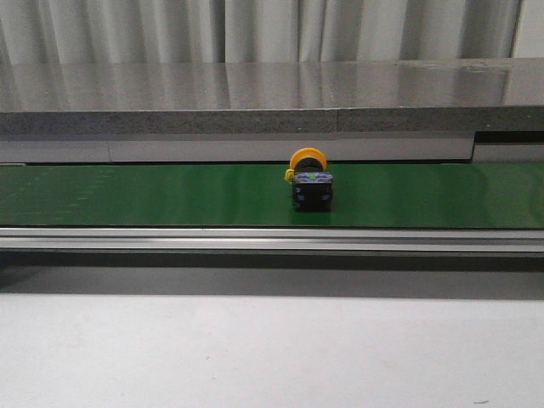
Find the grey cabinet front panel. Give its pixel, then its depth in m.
(525, 147), 0.671 m
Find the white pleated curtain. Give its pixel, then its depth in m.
(33, 32), 1.261 m
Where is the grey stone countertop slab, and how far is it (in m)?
(87, 99), 1.315 m
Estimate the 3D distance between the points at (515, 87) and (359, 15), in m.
0.498
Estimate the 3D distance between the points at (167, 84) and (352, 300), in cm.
107.8
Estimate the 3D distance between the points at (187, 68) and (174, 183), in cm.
95.0
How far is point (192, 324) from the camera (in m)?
0.346
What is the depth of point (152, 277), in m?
0.407
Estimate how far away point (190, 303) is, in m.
0.371
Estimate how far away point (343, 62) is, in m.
1.225
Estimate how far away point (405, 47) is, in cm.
121.5
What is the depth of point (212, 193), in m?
0.422
